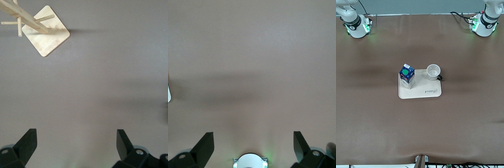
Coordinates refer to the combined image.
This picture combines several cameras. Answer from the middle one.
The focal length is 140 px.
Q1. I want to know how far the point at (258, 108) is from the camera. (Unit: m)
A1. It's about 0.674 m away.

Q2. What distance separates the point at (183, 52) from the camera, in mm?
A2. 633 mm or so.

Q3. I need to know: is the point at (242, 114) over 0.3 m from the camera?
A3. yes

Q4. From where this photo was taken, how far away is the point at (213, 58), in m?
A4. It's roughly 0.630 m from the lens.

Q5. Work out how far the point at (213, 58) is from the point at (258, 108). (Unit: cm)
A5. Best guess: 31.9 cm.

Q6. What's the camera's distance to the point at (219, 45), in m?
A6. Its depth is about 0.615 m.

